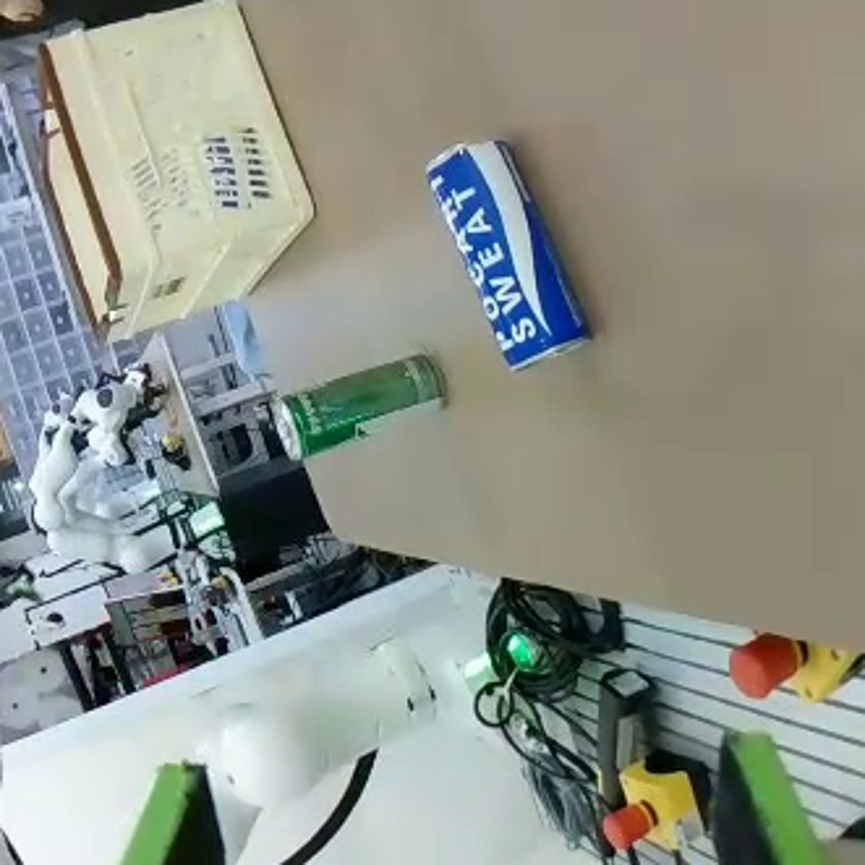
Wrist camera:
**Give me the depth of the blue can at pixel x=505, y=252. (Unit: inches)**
20.1 inches

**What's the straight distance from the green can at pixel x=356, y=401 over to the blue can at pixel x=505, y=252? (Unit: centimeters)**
23.8 centimeters

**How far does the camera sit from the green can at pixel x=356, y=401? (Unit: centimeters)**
72.0 centimeters

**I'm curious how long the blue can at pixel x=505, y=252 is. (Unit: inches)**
5.0 inches

